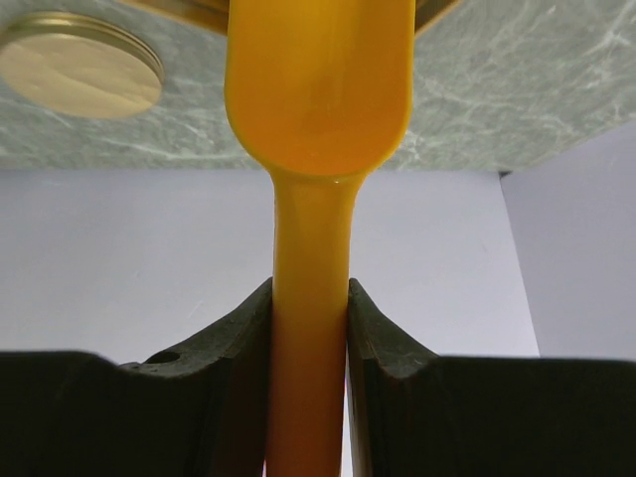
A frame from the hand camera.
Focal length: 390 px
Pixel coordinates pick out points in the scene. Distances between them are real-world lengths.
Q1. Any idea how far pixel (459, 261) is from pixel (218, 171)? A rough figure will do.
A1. 351 millimetres

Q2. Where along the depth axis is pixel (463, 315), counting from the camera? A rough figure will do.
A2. 537 millimetres

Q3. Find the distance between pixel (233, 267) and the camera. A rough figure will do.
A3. 443 millimetres

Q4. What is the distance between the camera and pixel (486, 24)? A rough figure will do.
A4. 245 millimetres

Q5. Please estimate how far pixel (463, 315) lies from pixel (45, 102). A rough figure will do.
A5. 508 millimetres

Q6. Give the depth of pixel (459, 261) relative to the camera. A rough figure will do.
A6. 556 millimetres

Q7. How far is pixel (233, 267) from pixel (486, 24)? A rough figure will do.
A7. 333 millimetres

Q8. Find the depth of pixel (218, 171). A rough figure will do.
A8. 453 millimetres

